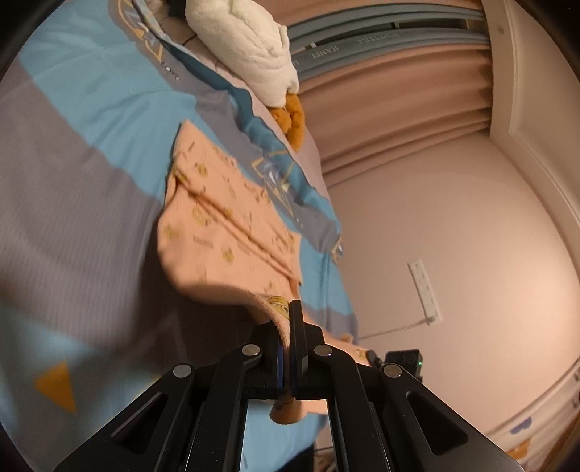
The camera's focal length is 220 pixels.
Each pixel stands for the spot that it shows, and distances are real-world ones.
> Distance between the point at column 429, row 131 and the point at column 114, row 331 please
In the real scene, the point at column 429, row 131 and the point at column 114, row 331 are separated by 1.919 m, point to point.
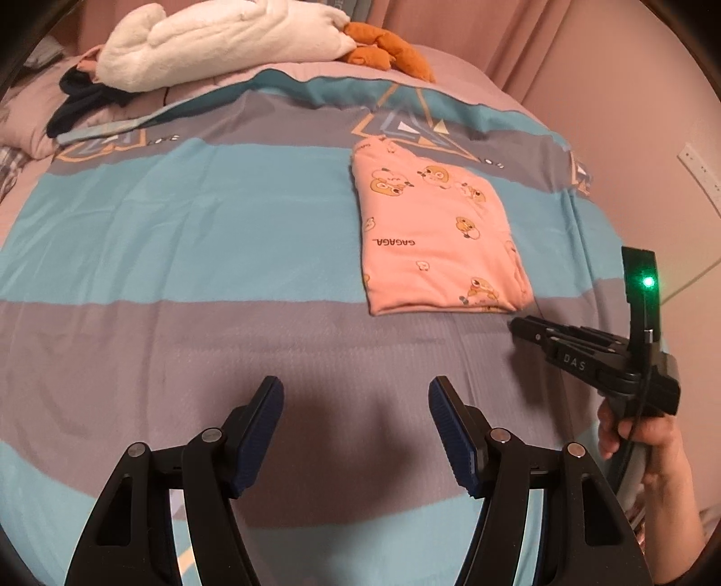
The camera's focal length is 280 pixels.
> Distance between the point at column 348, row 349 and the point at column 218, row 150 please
In the real scene, the point at column 348, row 349 and the point at column 218, row 150 are separated by 0.307 m, point to point.
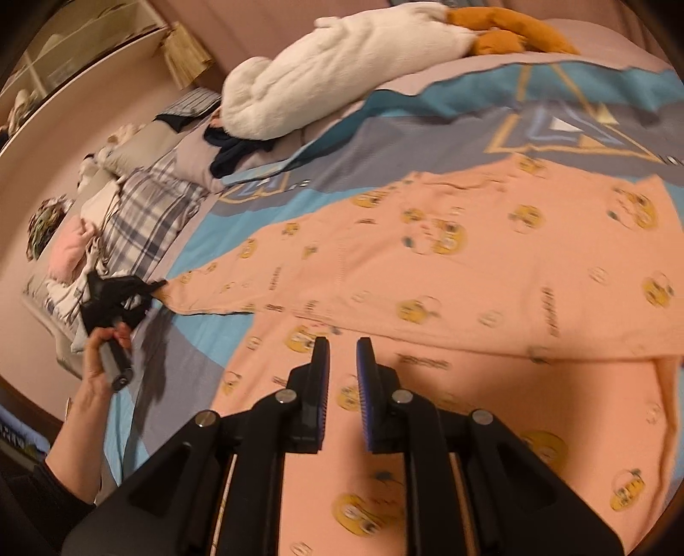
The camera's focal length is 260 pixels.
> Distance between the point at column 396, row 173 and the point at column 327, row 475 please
In the real scene, the point at column 396, row 173 and the point at column 327, row 475 are separated by 0.293 m, point to point.
